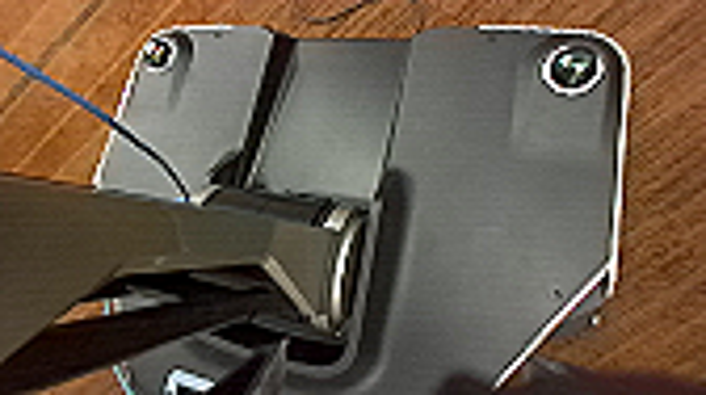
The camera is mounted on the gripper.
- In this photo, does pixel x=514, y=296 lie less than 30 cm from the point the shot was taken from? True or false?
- False
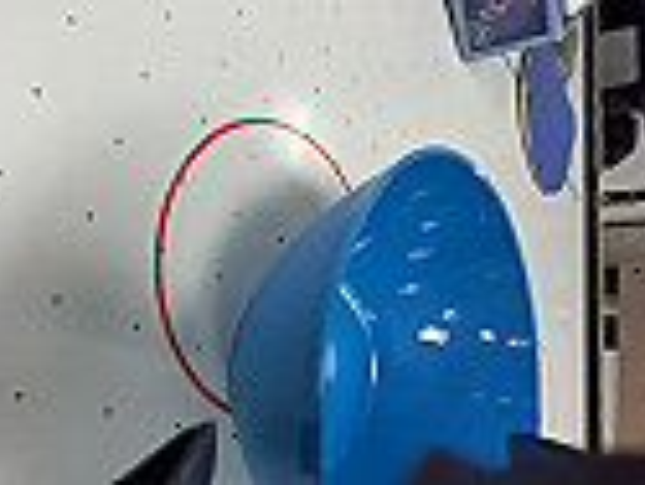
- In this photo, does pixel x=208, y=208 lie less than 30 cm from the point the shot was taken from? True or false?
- True
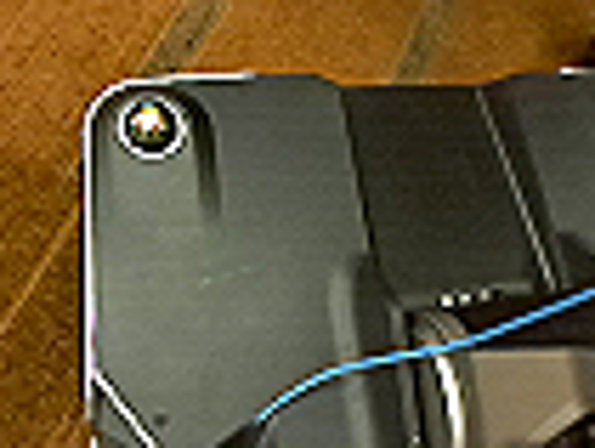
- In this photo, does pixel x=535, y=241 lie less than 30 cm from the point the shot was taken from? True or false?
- False
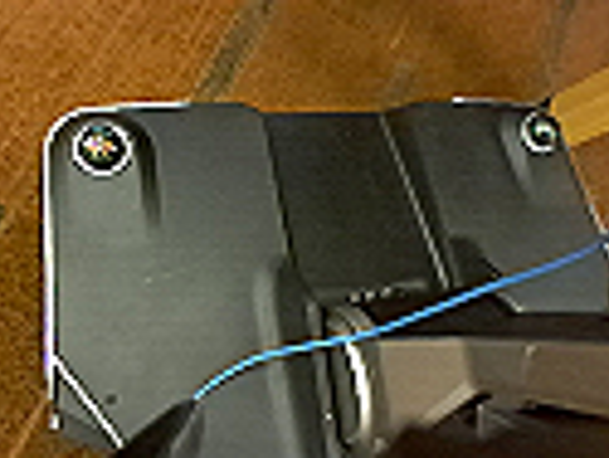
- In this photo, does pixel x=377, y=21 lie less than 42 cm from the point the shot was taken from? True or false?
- False
